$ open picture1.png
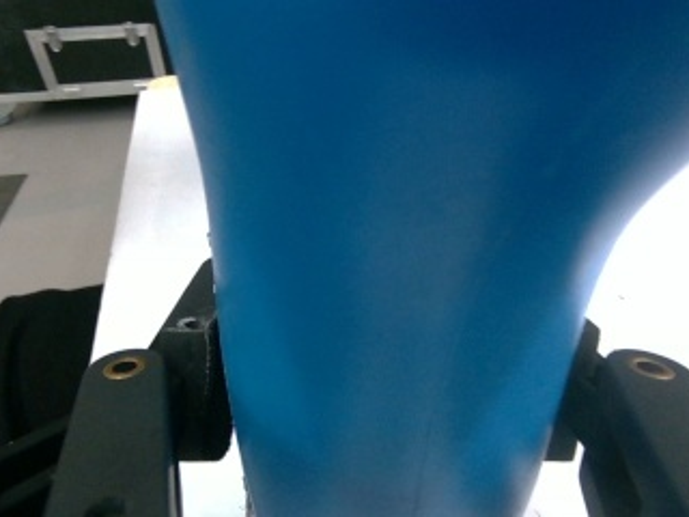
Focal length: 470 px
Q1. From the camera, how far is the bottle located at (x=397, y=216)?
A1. 0.05 m

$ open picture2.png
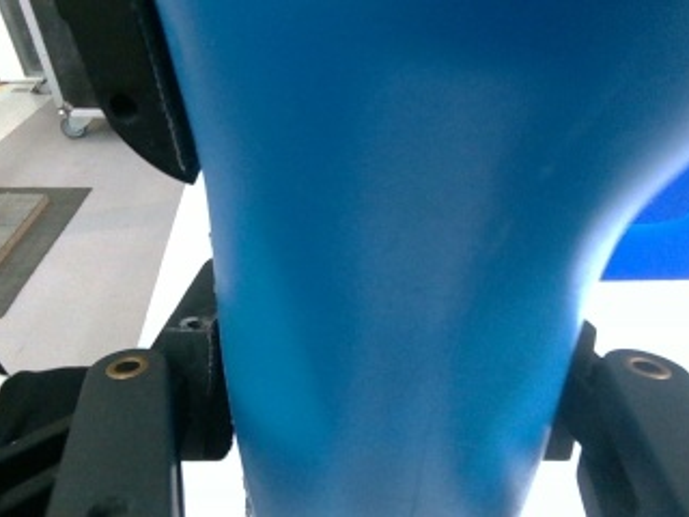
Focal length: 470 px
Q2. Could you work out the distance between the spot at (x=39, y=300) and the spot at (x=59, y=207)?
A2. 0.44 m

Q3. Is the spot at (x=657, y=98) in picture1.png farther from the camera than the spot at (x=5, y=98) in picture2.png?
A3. no

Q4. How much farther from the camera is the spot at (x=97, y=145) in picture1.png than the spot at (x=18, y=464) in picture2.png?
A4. 1.58 m

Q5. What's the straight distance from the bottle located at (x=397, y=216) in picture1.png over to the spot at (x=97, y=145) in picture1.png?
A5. 1.87 m

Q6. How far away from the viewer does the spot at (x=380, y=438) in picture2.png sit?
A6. 0.07 m

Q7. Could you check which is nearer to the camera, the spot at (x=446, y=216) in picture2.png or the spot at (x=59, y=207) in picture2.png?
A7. the spot at (x=446, y=216) in picture2.png

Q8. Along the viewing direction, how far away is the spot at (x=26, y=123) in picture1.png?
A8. 1.75 m

